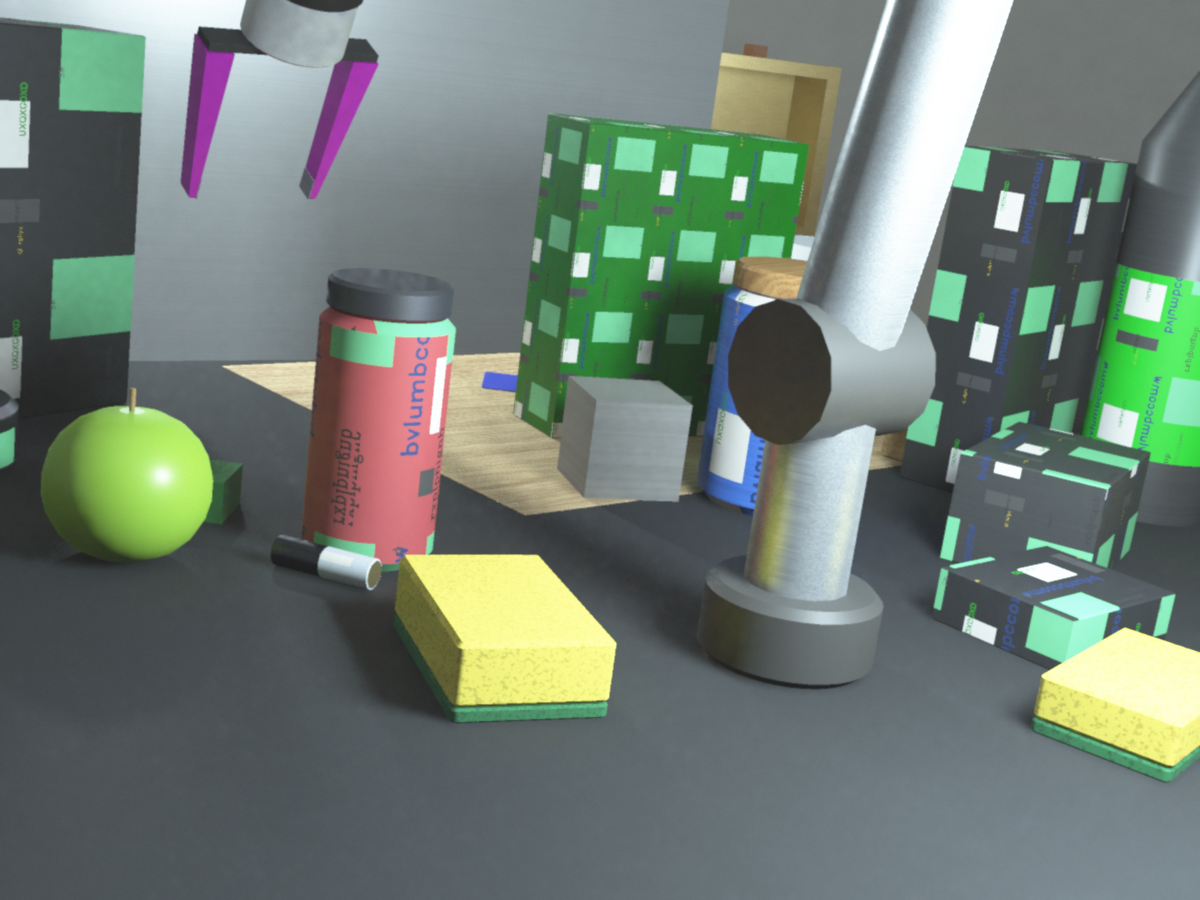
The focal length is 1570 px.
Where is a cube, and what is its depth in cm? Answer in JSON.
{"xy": [623, 439], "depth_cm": 88.5}
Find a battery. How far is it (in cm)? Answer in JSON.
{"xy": [326, 562], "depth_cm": 70.6}
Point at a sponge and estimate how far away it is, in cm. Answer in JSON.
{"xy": [502, 639], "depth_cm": 58.5}
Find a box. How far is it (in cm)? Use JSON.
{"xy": [644, 253], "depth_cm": 100.2}
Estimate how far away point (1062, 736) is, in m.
0.638
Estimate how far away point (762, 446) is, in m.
0.881
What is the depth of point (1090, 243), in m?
1.018
